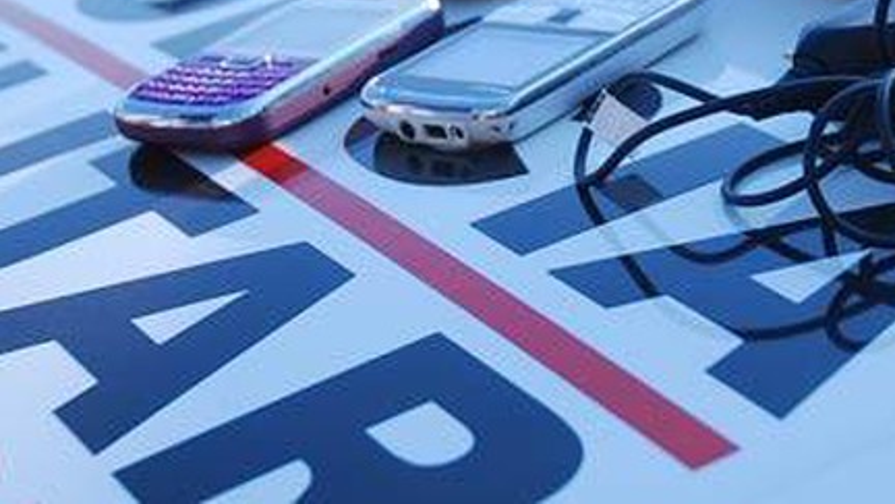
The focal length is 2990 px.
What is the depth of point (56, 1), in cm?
102.3
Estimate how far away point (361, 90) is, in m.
0.891
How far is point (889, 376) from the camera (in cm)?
73.8
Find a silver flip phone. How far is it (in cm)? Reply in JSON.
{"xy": [533, 61], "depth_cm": 87.6}
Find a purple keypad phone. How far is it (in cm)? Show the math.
Pixel: (280, 69)
Edge pixels: (123, 131), (438, 3)
Apparent size = √((438 - 123)² + (131 - 3)²) = 340 px
Real size ≈ 10.2 cm
Distance = focal length · real size / apparent size = 2990 · 10.2 / 340 = 89.7 cm
